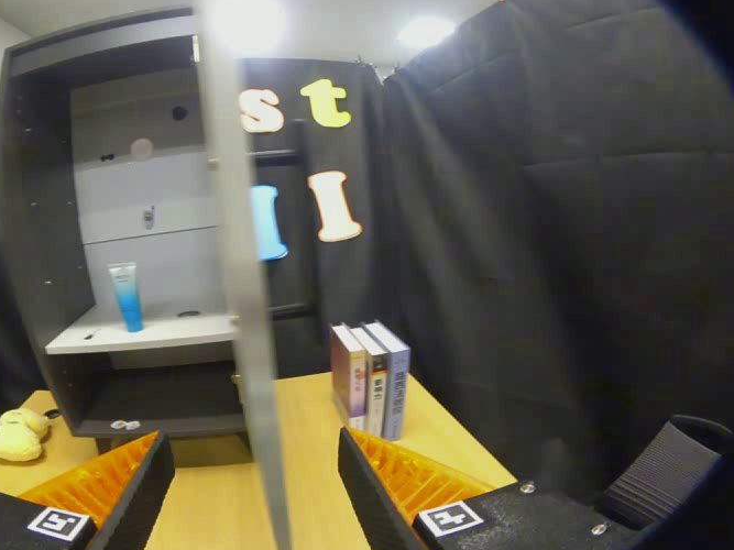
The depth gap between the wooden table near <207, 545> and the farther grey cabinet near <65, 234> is 0.159 meters.
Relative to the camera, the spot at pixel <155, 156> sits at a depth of 0.624 meters.
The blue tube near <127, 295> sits 0.472 meters from the camera.
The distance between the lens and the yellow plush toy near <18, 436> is 0.380 meters.
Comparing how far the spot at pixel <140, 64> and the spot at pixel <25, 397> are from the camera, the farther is the spot at pixel <25, 397>.
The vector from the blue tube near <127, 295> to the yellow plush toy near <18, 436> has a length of 0.446 meters.
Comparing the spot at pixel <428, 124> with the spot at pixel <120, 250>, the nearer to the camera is the spot at pixel <120, 250>.
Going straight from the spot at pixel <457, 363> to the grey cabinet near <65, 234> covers 1.098 meters.
